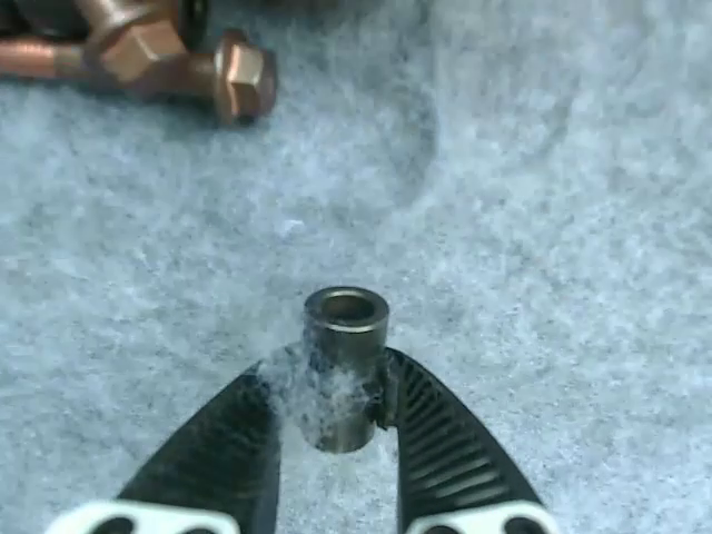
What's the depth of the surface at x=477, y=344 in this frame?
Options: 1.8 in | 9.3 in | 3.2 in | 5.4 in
5.4 in
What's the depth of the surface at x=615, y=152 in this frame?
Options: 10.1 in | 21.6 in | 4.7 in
4.7 in
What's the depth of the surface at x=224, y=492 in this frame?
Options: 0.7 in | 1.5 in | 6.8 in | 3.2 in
3.2 in
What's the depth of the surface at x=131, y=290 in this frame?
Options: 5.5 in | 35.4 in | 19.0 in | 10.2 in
5.5 in
